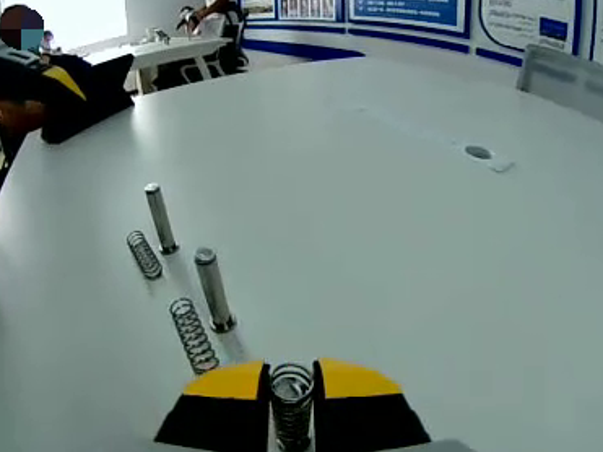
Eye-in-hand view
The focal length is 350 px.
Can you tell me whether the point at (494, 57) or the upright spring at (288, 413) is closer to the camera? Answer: upright spring at (288, 413)
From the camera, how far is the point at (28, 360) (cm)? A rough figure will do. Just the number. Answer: 16
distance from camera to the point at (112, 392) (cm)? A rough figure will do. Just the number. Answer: 16
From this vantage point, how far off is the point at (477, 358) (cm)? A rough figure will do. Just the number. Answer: 17
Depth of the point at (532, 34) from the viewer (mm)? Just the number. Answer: 1431
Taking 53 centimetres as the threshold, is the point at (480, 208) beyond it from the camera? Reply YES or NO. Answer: NO
